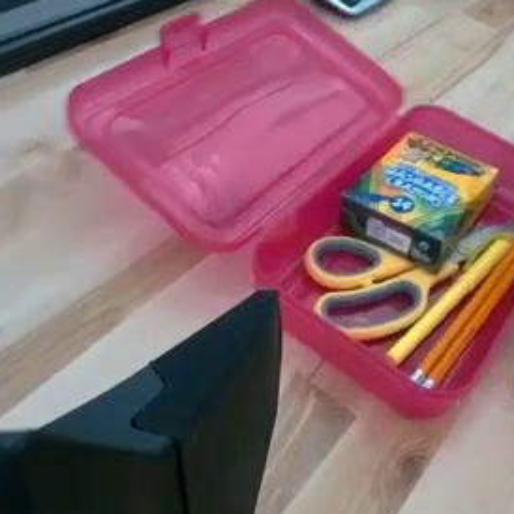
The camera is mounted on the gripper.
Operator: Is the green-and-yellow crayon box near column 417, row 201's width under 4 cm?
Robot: No.
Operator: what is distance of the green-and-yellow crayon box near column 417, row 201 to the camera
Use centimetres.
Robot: 38.8
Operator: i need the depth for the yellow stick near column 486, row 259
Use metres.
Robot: 0.394
